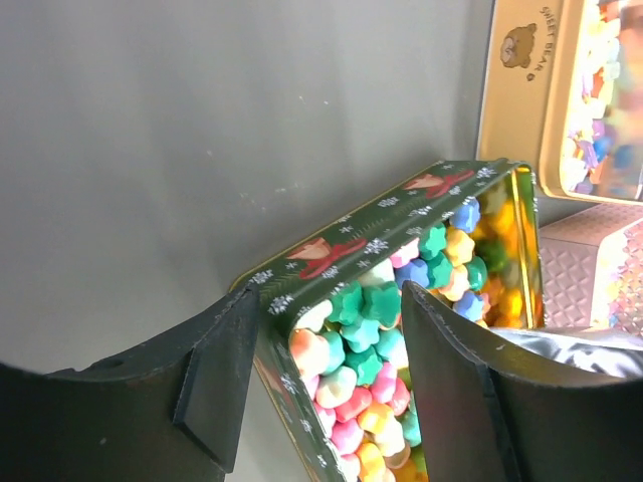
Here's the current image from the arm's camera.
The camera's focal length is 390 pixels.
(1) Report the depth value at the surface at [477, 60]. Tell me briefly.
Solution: Depth: 25.2 cm.
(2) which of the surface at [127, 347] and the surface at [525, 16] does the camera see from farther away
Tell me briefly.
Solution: That's the surface at [525, 16].
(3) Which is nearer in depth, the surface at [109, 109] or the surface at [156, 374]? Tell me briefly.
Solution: It's the surface at [156, 374].
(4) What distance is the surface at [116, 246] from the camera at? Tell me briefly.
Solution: Close to 14.8 cm.
